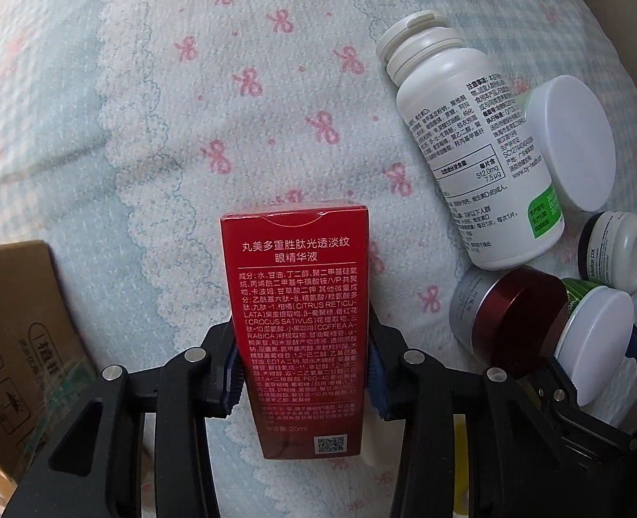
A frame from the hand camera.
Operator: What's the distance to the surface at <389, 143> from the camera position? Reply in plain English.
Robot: The camera sees the surface at <389, 143> at a depth of 11.4 centimeters.
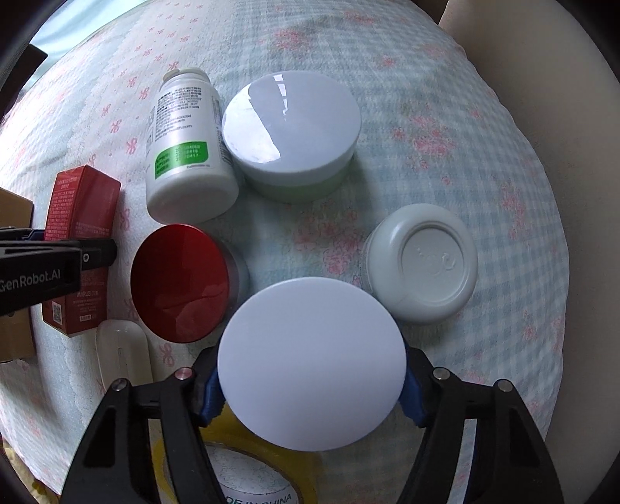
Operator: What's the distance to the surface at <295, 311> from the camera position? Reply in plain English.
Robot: The camera sees the surface at <295, 311> at a depth of 7.8 centimeters.
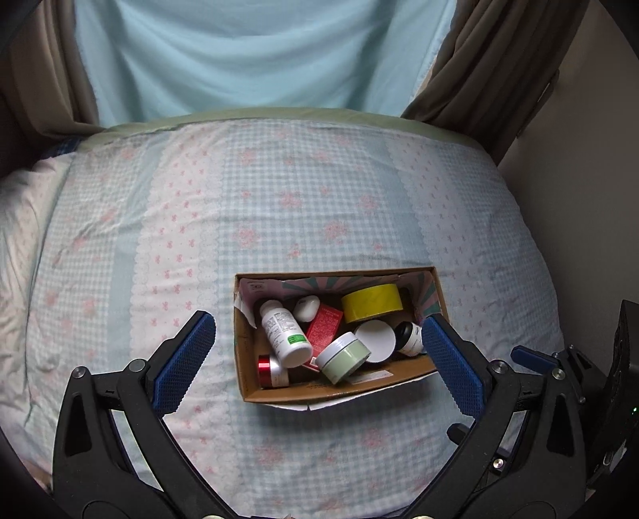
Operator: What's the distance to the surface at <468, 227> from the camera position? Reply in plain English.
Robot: The camera sees the surface at <468, 227> at a depth of 54.6 centimeters.
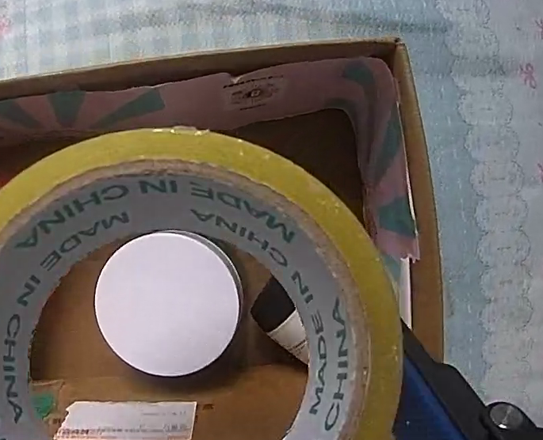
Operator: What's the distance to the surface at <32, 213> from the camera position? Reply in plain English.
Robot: The camera sees the surface at <32, 213> at a depth of 8.8 centimeters.
